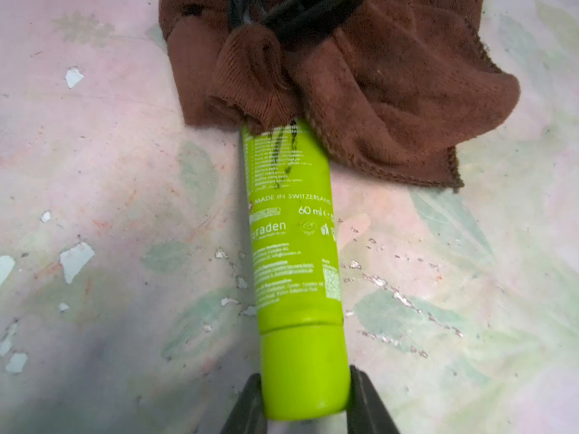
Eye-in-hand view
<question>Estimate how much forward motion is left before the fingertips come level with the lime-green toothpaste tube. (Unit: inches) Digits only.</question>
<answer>0.8</answer>
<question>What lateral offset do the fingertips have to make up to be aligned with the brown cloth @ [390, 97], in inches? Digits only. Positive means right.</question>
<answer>+1.5</answer>
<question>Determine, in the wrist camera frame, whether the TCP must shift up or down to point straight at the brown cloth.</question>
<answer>up</answer>
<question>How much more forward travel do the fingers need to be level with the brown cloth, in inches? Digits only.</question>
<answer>2.9</answer>
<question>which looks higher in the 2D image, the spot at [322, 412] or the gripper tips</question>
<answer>the gripper tips</answer>
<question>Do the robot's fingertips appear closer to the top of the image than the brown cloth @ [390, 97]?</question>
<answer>no</answer>
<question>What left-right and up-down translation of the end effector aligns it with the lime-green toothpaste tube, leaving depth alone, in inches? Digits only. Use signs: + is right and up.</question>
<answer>(-0.2, +1.6)</answer>
